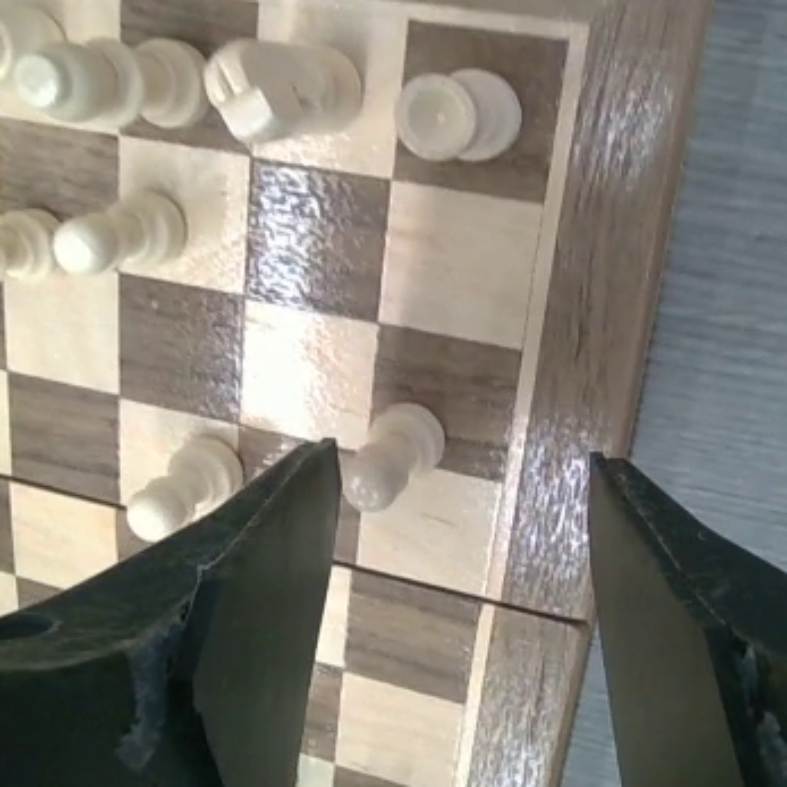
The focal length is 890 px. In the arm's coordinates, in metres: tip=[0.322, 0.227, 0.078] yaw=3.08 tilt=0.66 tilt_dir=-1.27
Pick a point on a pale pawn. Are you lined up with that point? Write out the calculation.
Pale pawn: pixel (404, 447)
Where the gripper would land if lowered straight down: (508, 410)
Gap right in the picture: about -0.018 m
Gap up in the picture: about -0.006 m
Picture right, in the arm's axes = (cos(yaw), sin(yaw)) = (cos(3.08), sin(3.08)) = (-0.998, 0.062)
Picture up, in the arm's axes = (-sin(yaw), cos(yaw)) = (-0.062, -0.998)
Move = gap right * picture right + gap up * picture up = -0.018 * (-0.998, 0.062) + (-0.006) * (-0.062, -0.998) = (0.018, 0.005) m
Target = tip + move = (0.322, 0.227) + (0.018, 0.005) = (0.340, 0.232) m
Distance to move = sqrt(0.018^2 + 0.005^2) = 0.019 m
Lined up (within 0.02 m)? 0.019 < 0.02, so yes
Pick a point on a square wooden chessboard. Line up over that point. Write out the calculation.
Square wooden chessboard: pixel (352, 277)
Where the gripper would land if lowered straight down: (508, 410)
Gap right in the picture: about -0.033 m
Gap up in the picture: about 0.026 m
Picture right, in the arm's axes = (cos(yaw), sin(yaw)) = (cos(3.08), sin(3.08)) = (-0.998, 0.062)
Picture up, in the arm's axes = (-sin(yaw), cos(yaw)) = (-0.062, -0.998)
Move = gap right * picture right + gap up * picture up = -0.033 * (-0.998, 0.062) + 0.026 * (-0.062, -0.998) = (0.031, -0.028) m
Target = tip + move = (0.322, 0.227) + (0.031, -0.028) = (0.353, 0.199) m
Distance to move = sqrt(0.031^2 + (-0.028)^2) = 0.042 m
Already lined up (within 0.02 m)? 0.042 >= 0.02, so no
